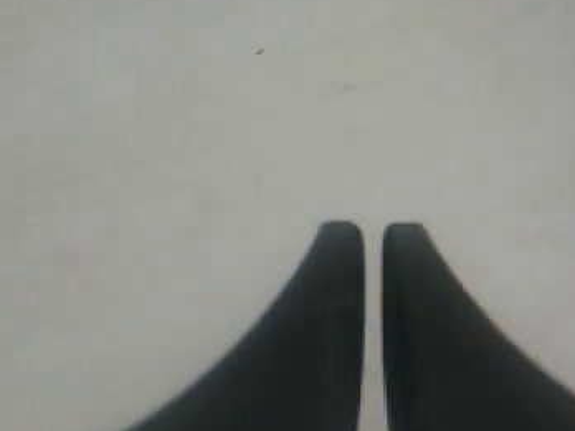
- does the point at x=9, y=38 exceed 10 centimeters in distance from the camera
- yes
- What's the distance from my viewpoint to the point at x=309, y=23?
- ~23.4 centimeters
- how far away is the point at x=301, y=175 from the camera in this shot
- ~23.4 centimeters
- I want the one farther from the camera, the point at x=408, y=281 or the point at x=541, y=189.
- the point at x=541, y=189
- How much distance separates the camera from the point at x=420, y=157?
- ~23.5 centimeters
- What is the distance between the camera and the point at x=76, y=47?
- ~23.2 centimeters
